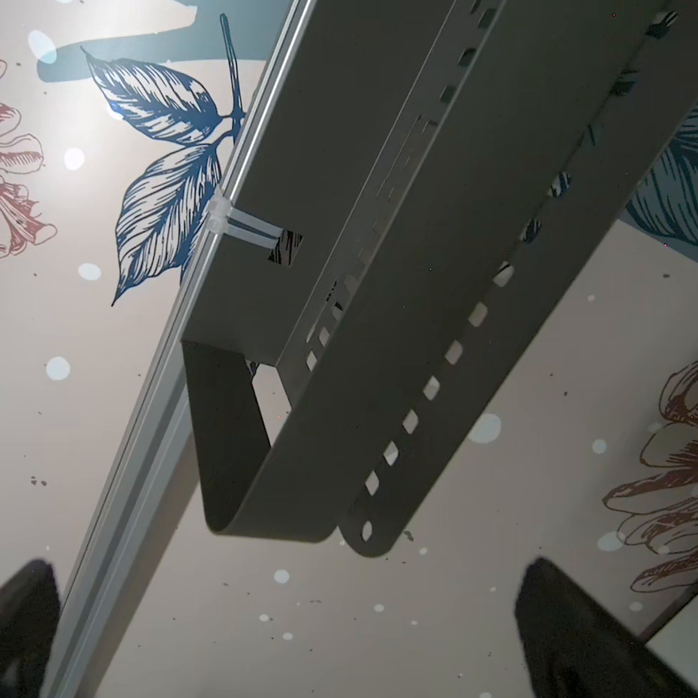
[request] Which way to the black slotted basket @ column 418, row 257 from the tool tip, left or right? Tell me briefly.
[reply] Confirmed: right.
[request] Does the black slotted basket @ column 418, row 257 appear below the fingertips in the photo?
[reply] No.
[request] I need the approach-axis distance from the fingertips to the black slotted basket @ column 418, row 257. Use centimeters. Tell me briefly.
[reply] 4.5 centimeters more.
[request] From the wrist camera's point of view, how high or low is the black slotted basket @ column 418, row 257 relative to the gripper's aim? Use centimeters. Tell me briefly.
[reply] Go 4.5 centimeters up.
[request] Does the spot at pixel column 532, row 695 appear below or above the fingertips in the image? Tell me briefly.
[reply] The spot at pixel column 532, row 695 appears below the fingertips in the image.
